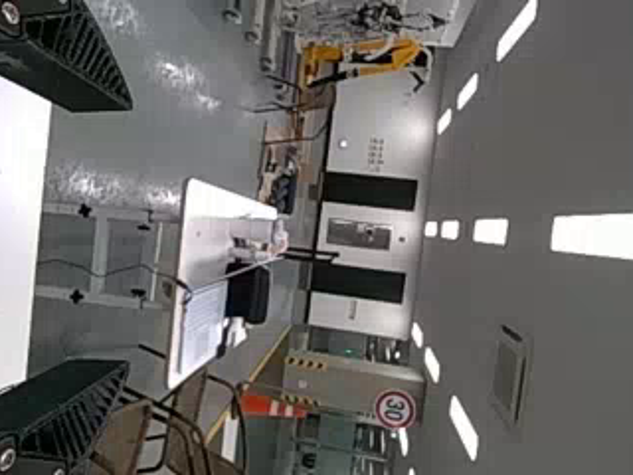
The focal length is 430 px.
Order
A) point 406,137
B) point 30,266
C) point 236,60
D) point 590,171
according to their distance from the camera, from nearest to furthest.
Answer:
point 30,266, point 590,171, point 236,60, point 406,137

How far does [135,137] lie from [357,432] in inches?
326.63

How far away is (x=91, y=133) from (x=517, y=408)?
3.891 metres

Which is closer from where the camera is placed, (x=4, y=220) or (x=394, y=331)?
(x=4, y=220)

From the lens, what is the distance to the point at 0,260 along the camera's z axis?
1.567 ft

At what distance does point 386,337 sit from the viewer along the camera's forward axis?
995.2 centimetres

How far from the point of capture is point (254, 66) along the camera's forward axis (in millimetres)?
3974

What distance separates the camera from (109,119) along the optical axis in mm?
1920

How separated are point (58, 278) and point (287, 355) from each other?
701.9 cm

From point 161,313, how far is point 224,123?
1.627 metres

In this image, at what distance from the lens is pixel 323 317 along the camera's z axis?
10083 mm

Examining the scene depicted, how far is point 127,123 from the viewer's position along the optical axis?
6.773 feet

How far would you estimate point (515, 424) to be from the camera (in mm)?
3781

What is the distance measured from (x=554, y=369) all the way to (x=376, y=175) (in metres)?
6.872

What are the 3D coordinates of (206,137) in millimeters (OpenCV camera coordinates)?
(-807, -734, 3087)

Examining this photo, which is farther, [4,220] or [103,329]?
[103,329]

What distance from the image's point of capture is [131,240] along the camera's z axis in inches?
85.85

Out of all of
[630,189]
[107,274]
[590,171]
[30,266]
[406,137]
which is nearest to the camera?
[30,266]

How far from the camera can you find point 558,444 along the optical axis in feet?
10.049

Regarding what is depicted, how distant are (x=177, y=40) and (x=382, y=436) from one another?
858.8 centimetres

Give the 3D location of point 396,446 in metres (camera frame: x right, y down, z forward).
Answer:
(1.621, 4.270, 8.839)

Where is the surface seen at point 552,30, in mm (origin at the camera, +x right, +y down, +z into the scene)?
(2256, -1986, 4209)

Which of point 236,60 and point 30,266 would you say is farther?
point 236,60
